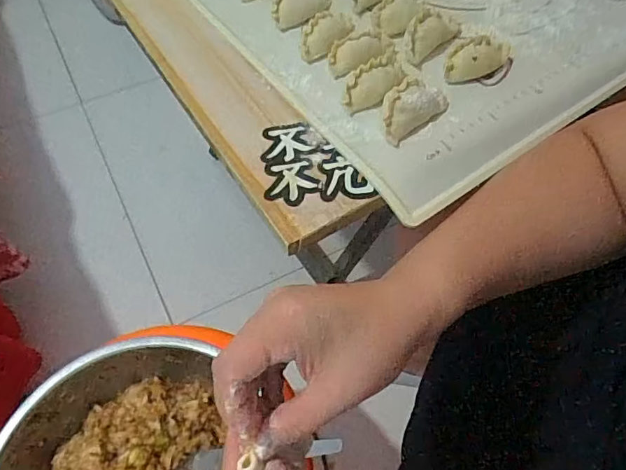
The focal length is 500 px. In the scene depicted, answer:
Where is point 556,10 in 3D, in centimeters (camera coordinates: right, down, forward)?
(21.4, -19.7, 43.5)

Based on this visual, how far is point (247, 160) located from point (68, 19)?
1111 mm

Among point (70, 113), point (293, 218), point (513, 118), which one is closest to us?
point (293, 218)

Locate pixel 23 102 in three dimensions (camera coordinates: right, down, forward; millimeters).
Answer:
(-671, -307, 1161)

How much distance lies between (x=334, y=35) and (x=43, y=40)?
1.095m

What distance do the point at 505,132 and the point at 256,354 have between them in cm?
24.6

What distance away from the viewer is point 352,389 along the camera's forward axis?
25.5cm

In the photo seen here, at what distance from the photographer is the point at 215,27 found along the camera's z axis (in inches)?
16.51

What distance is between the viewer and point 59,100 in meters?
1.163

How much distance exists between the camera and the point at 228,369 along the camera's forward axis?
0.784 ft

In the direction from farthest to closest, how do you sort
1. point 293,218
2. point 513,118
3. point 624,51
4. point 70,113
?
point 70,113 > point 624,51 > point 513,118 > point 293,218

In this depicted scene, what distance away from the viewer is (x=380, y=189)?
33.2 cm

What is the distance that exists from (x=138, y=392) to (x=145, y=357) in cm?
3.3

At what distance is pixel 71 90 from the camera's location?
115.4cm

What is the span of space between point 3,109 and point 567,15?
1176 mm

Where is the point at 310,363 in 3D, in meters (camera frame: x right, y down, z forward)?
(-0.001, 0.065, 0.254)

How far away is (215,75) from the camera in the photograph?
0.390 metres

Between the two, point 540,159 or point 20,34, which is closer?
point 540,159

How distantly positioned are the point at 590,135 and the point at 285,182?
0.700 ft

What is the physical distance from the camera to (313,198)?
0.330 meters

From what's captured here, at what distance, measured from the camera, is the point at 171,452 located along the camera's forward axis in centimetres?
42.6

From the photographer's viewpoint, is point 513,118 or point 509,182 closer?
point 509,182

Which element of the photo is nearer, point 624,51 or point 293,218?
point 293,218
